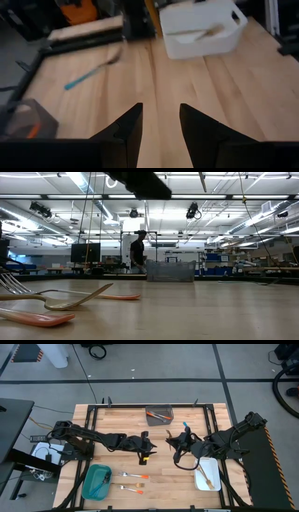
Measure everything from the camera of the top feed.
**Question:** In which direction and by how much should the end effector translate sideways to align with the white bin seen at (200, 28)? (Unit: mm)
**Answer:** The lateral move that lines the hand up with the white bin seen at (200, 28) is 138 millimetres to the right.

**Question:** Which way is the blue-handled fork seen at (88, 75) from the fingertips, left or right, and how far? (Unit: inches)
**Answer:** The TCP must translate sideways to align with the blue-handled fork seen at (88, 75), by 8 inches to the left.

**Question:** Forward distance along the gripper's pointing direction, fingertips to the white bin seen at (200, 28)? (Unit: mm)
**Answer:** To be level with the white bin seen at (200, 28), the gripper must still advance 379 millimetres.

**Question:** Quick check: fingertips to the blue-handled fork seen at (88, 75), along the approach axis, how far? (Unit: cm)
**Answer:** The axial distance from the jaws to the blue-handled fork seen at (88, 75) is 33 centimetres.

